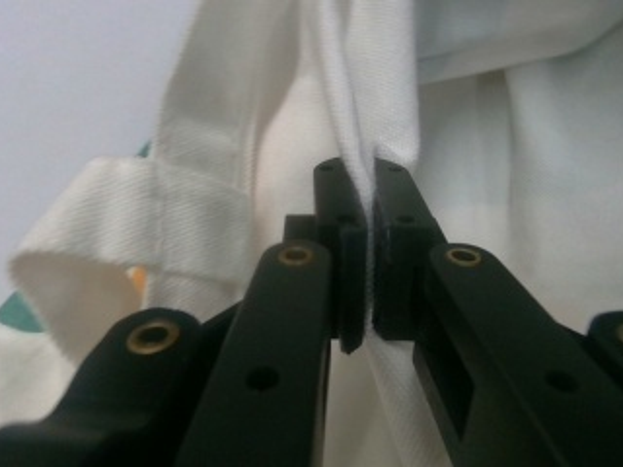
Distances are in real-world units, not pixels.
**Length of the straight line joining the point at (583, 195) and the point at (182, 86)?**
It's about 6.3 inches.

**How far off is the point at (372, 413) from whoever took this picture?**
I'd say 5.4 inches.

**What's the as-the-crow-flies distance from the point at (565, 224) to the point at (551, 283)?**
That's roughly 1.0 inches.

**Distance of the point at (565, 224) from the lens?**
Approximately 6.5 inches.

